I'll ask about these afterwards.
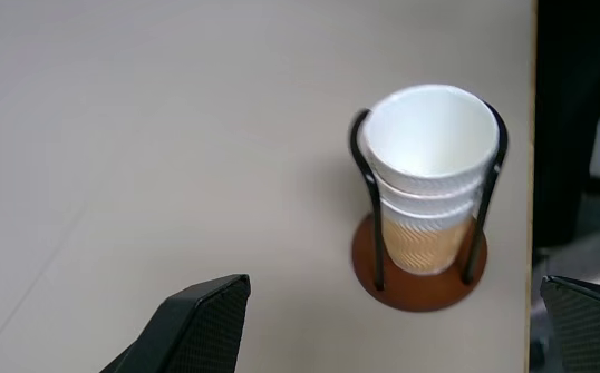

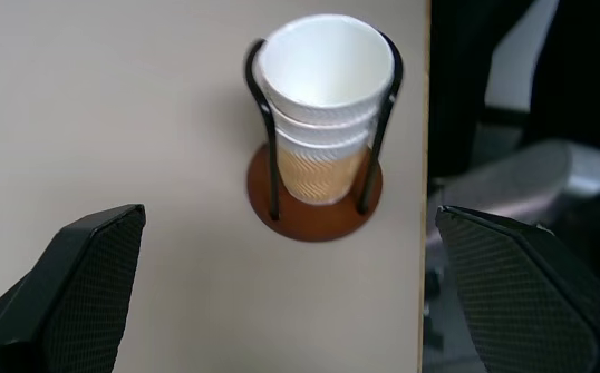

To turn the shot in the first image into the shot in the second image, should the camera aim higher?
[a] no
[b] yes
a
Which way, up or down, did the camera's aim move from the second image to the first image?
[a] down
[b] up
b
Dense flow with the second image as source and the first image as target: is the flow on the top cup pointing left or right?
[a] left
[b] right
b
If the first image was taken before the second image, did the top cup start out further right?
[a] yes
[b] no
a
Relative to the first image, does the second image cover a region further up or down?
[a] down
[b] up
a
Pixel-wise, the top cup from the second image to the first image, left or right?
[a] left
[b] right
b
